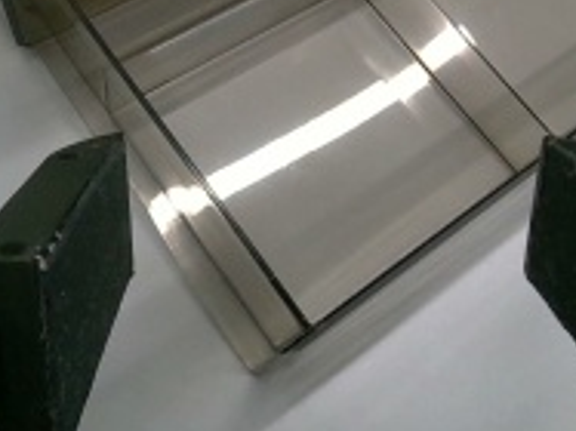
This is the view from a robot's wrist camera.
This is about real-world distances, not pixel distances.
From the spot at pixel 349,220, how far is the spot at pixel 232,186? Answer in a sentence.
Answer: Going straight from the spot at pixel 349,220 to the spot at pixel 232,186 covers 2.7 centimeters.
How far into the scene is the spot at pixel 232,186, counting from the camera? Answer in a sentence.
Answer: The spot at pixel 232,186 appears at a camera distance of 14.7 centimeters.
Of the spot at pixel 149,414 and the spot at pixel 349,220, which has the smaller depth? Answer in a sentence.
Answer: For the spot at pixel 149,414 versus the spot at pixel 349,220, closer to the camera is the spot at pixel 149,414.
How far into the scene is the spot at pixel 475,392, counting from the camera? Answer in a sentence.
Answer: Along the camera's viewing axis, the spot at pixel 475,392 is 14.1 centimeters out.
